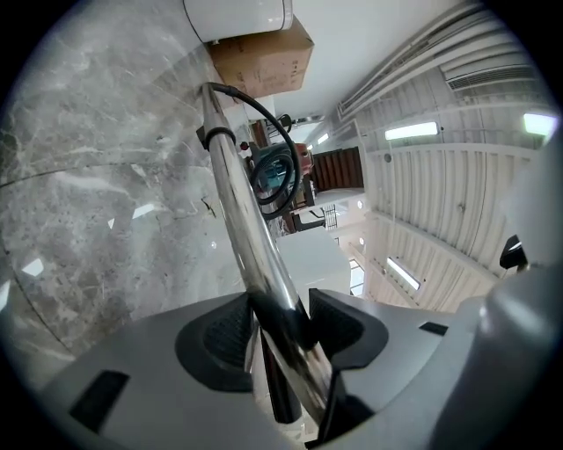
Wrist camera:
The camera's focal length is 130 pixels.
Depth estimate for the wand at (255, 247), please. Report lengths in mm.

around 97 millimetres

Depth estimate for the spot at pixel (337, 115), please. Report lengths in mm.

around 3290 millimetres

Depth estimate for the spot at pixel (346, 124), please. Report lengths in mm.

around 3053 millimetres

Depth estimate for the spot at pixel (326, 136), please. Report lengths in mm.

around 4540 millimetres

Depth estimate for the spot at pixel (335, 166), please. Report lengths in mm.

around 4087 millimetres

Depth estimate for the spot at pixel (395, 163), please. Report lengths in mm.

around 2293 millimetres

